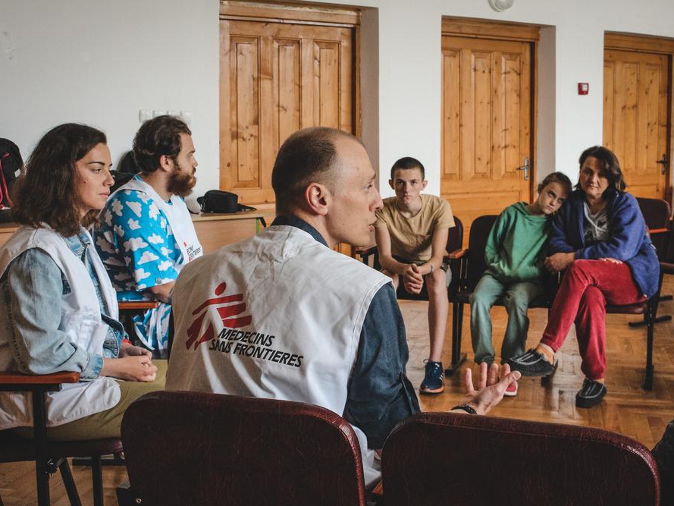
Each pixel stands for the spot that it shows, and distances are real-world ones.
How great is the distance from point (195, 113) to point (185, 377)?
4.60 metres

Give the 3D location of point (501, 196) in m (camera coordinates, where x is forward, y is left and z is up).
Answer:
(7.77, -1.57, 0.54)

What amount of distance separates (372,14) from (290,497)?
5.94 meters

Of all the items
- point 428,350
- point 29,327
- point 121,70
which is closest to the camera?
point 29,327

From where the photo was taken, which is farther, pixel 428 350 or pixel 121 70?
pixel 121 70

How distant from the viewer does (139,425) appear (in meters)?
1.24

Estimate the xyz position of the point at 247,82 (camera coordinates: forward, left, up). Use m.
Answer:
(6.31, 0.69, 1.32)

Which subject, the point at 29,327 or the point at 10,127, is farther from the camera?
the point at 10,127

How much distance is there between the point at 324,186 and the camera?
162 cm

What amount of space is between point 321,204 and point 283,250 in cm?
18

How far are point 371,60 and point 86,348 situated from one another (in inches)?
195

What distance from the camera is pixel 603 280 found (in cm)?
385

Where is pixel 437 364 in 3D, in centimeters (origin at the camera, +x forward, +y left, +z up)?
(395, -49, -54)

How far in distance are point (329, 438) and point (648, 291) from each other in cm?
314

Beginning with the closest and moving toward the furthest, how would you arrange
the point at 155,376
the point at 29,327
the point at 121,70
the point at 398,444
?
the point at 398,444 → the point at 29,327 → the point at 155,376 → the point at 121,70

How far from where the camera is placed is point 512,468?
1.08 meters

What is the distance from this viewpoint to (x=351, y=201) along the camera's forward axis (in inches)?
64.4

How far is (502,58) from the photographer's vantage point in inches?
303

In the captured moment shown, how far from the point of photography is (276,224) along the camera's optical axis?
161 centimetres

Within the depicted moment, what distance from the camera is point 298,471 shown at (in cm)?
117

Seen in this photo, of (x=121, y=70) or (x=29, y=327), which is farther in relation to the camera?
(x=121, y=70)

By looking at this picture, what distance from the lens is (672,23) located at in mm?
8551

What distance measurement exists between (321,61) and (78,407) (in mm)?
4948
